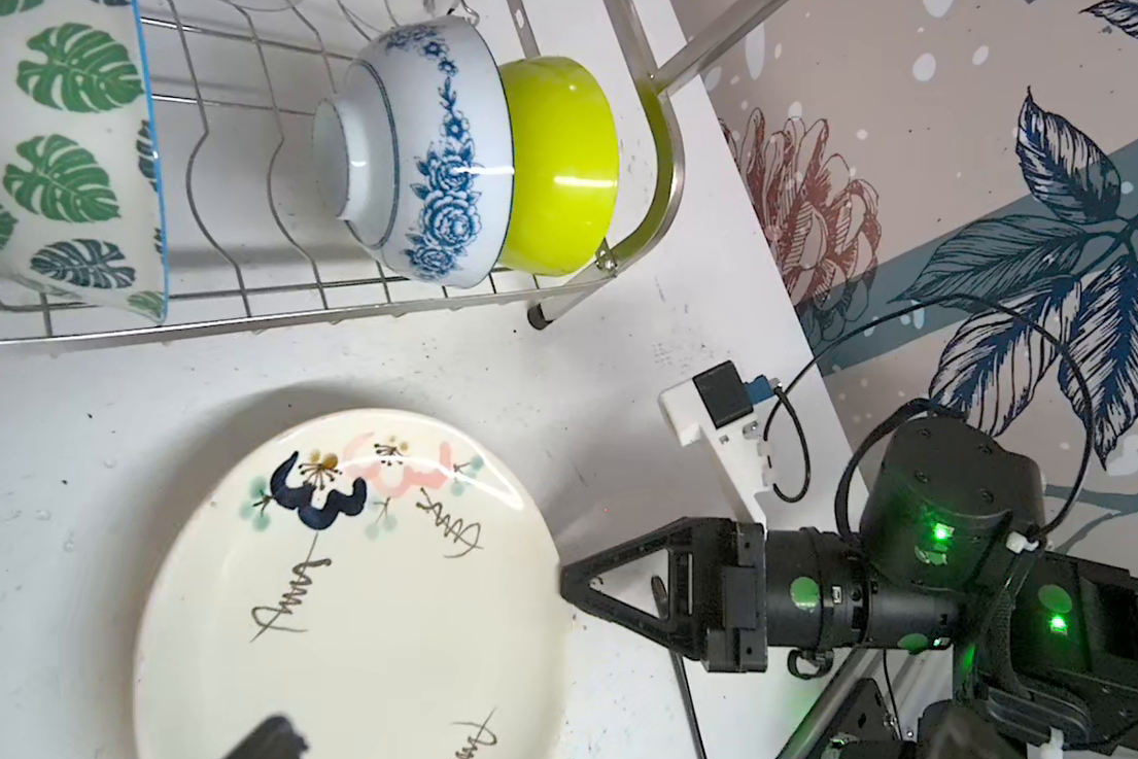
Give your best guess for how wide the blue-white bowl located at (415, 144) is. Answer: 8.8 centimetres
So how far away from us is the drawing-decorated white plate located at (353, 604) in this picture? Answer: 31.2 centimetres
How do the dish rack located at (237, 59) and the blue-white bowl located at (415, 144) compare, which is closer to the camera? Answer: the blue-white bowl
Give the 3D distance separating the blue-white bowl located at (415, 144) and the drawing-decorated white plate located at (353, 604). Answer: 19.0 centimetres
